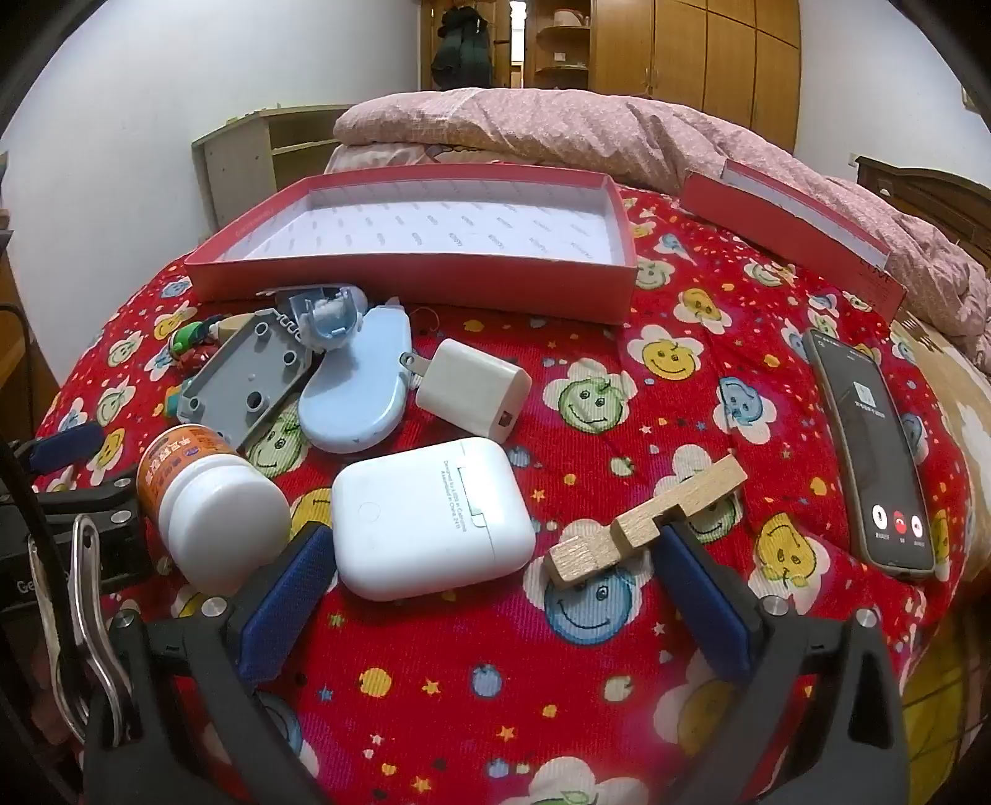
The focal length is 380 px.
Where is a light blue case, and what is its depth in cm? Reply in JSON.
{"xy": [358, 395], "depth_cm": 12.9}
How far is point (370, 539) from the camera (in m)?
0.090
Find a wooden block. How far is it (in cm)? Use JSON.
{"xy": [648, 521], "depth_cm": 10.2}
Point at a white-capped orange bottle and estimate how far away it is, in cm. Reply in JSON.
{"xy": [208, 511], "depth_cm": 7.3}
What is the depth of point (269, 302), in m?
0.192
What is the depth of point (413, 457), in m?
0.105
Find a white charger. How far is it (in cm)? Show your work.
Position in the image: (474, 386)
Opposite edges: (452, 424), (482, 352)
Size in pixels = √((482 - 452)² + (424 - 352)²) = 78 px
True size ≈ 2.5 cm
Distance = focal length · true size / size in pixels = 380 · 2.5 / 78 = 12.2 cm
